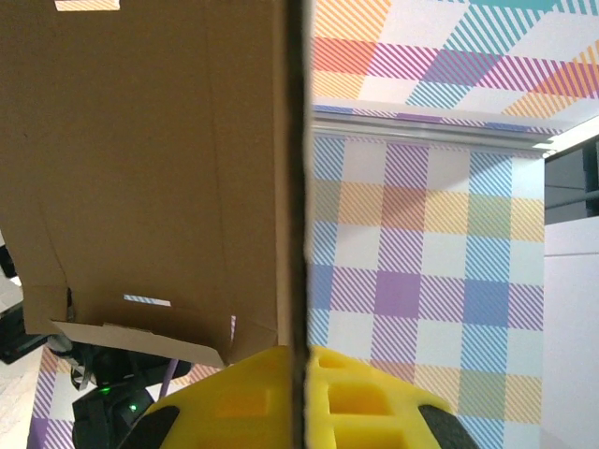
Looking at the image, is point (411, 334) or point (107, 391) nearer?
point (107, 391)

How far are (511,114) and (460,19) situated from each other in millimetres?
304

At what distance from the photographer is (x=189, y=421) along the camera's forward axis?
58mm

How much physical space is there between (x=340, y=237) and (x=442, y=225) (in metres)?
0.212

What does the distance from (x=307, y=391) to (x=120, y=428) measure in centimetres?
38.0

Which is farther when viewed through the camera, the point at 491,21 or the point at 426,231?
the point at 426,231

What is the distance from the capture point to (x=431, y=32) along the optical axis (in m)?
0.473

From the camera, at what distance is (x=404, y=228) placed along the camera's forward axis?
75.5 cm

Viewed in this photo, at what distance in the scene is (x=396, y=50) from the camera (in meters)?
0.519

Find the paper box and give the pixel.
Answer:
(140,168)

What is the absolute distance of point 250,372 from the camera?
7.4cm

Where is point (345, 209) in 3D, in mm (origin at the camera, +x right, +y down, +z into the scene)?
(106, -34, 761)

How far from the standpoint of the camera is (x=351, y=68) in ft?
1.895

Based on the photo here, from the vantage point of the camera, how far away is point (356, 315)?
2.419 ft

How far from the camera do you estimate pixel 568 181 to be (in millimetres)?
2342

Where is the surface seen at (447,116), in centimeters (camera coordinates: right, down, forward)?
(29.7, -21.1, 70.6)

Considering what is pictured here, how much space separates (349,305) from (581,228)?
1.935m

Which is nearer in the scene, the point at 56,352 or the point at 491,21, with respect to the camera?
the point at 56,352
